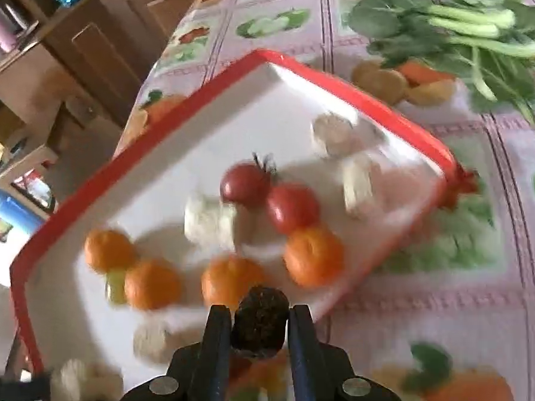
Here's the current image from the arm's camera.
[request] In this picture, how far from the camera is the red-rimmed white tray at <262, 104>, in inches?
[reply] 11.6 inches.
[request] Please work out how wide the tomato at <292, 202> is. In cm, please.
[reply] 2.9 centimetres.
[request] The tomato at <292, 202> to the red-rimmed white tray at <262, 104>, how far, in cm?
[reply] 12.5 centimetres.
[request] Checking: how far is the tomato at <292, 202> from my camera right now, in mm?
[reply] 204 millimetres.
